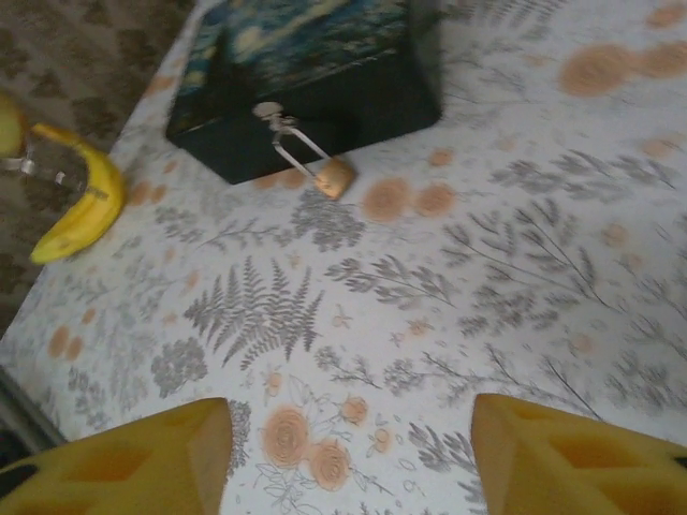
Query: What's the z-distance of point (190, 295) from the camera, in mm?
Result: 410mm
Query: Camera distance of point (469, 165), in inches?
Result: 12.3in
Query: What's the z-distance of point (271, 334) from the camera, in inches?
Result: 13.5in
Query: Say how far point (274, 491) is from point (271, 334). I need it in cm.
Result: 11.4cm
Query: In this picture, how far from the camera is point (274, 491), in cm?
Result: 28.7cm
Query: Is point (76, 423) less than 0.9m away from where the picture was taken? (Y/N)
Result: Y
